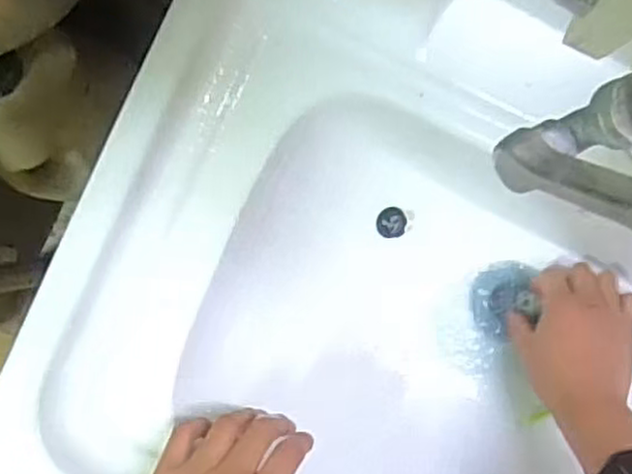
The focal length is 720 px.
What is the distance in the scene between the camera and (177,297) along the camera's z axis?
0.497m

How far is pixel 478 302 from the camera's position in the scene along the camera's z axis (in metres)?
0.636

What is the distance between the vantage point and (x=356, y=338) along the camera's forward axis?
60.3cm

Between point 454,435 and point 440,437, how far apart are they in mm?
13

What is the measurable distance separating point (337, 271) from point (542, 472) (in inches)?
9.79

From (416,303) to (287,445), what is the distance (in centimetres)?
20.3

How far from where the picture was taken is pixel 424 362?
0.621m

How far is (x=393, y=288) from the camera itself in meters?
0.617

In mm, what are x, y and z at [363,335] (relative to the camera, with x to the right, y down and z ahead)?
(40, 84, 606)

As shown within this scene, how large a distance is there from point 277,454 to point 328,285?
0.550 feet

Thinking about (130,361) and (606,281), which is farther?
(606,281)

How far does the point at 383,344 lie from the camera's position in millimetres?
612

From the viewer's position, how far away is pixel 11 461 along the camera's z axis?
463 millimetres

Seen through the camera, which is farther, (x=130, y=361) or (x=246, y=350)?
(x=246, y=350)

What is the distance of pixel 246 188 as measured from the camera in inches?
20.02

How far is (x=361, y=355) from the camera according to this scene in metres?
0.604

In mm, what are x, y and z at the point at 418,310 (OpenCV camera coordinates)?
(90, 64, 624)

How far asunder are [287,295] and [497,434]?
22.5cm

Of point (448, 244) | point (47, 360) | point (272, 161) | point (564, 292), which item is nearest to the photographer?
point (47, 360)

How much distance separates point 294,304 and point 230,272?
0.246ft

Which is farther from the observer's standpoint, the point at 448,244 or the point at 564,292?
the point at 448,244

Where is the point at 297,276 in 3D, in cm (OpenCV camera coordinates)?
(-1.4, 3.2, 57.8)

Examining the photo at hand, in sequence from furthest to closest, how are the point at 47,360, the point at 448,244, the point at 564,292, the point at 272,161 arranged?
the point at 448,244 → the point at 564,292 → the point at 272,161 → the point at 47,360
